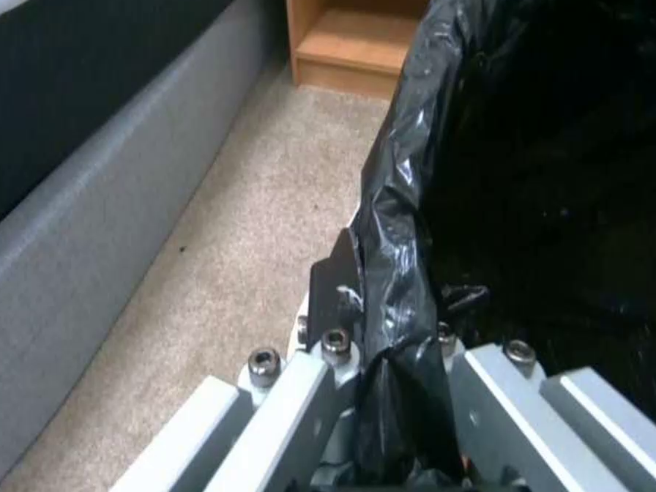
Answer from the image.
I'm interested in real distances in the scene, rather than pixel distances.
Can you estimate how far point x=311, y=209 is from point x=230, y=318? Round it. Write numbers in words.
Twenty centimetres.

Which is the more distant of point x=83, y=241 and point x=261, y=118?
Point x=261, y=118.

What's the depth to point x=321, y=65? Round it. Write numbers in words.
Eighty-one centimetres.

Who is nearer to the camera, point x=311, y=209 or point x=30, y=353?
Point x=30, y=353.

How far away from the viewer does point x=230, y=318 sit? Round it. Write numbers in words.
Fifty centimetres.

How far back from the lens is point x=162, y=7? Round it. Write numbers in words.
Forty-eight centimetres.

How far is point x=30, y=353 away from point x=162, y=7? Round it. Write numbers in words.
Thirty-seven centimetres.

